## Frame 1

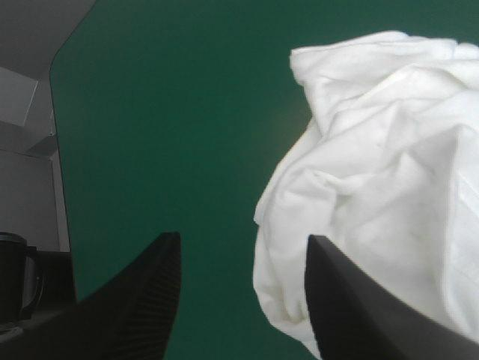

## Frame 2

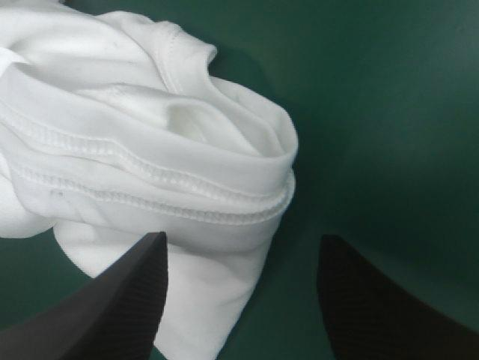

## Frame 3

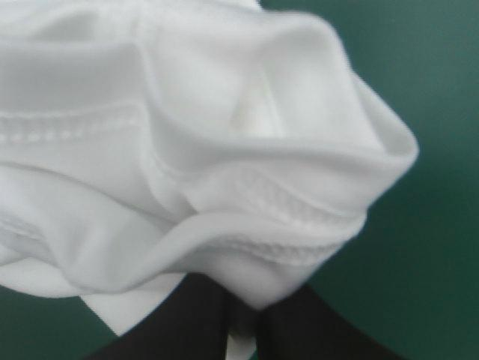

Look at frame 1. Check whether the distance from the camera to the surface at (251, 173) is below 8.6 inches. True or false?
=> False.
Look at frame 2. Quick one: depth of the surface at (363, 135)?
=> 5.5 inches.
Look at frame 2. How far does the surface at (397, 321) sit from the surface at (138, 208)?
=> 3.7 inches.
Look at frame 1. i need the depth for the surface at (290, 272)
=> 9.0 inches.
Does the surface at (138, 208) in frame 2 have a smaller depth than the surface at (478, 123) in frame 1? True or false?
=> True.
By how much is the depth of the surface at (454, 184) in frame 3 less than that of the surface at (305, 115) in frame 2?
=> 1.0 inches.
